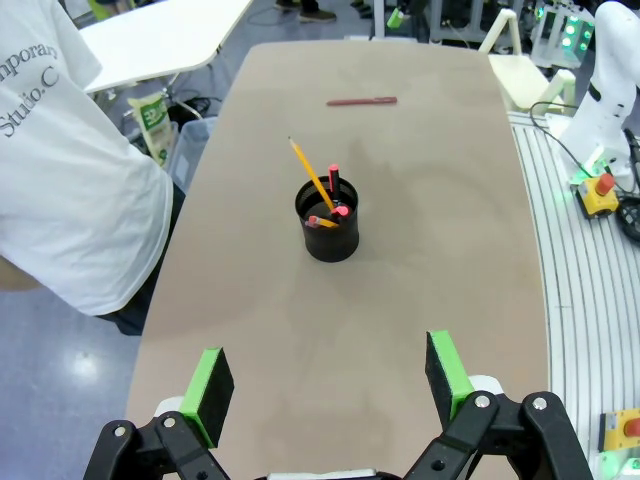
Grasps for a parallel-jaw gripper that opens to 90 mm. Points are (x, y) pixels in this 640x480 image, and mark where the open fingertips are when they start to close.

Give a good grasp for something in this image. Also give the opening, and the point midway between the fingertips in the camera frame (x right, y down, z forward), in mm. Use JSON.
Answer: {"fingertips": [[288, 230], [336, 186]], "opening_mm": 87, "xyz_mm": [-11, -51, 460]}

